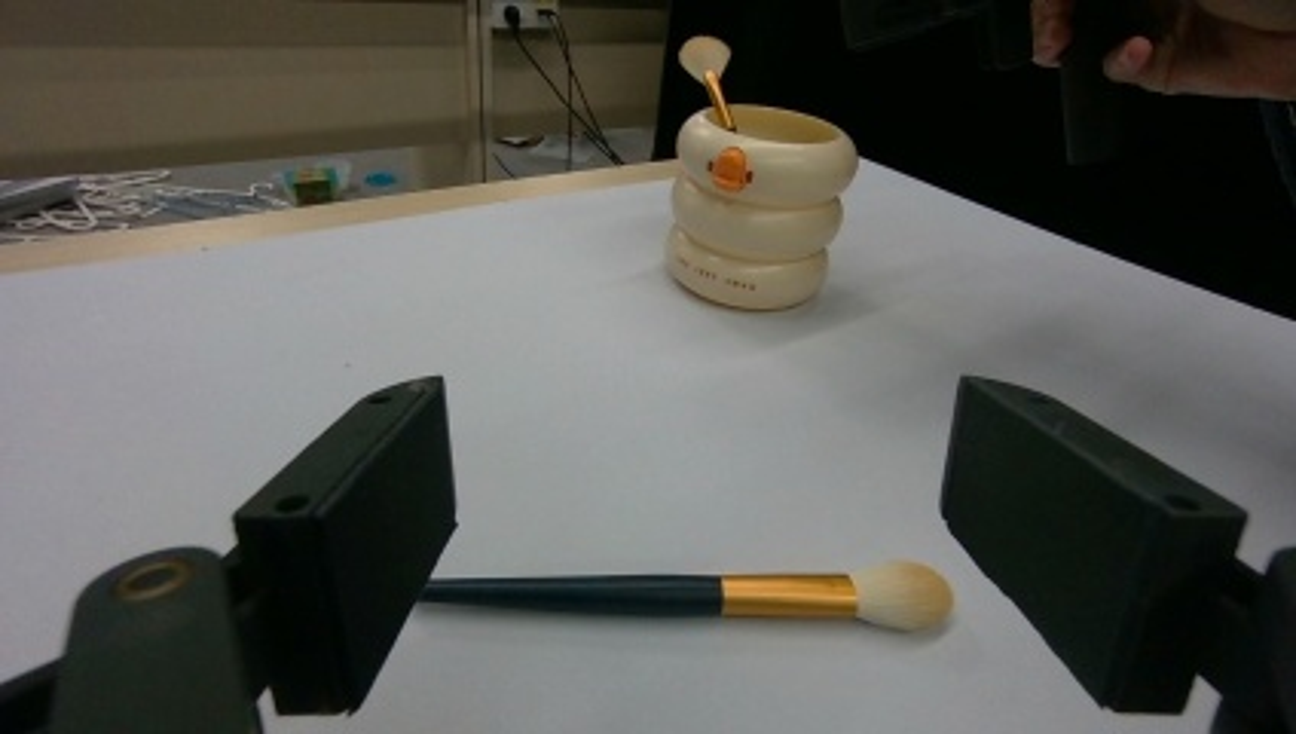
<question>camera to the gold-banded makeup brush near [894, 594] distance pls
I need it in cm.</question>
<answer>22.0 centimetres</answer>
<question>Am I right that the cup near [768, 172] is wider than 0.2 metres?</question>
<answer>no</answer>
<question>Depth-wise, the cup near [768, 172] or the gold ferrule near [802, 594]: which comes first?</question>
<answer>the gold ferrule</answer>
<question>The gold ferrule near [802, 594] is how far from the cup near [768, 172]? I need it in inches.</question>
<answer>8.5 inches</answer>
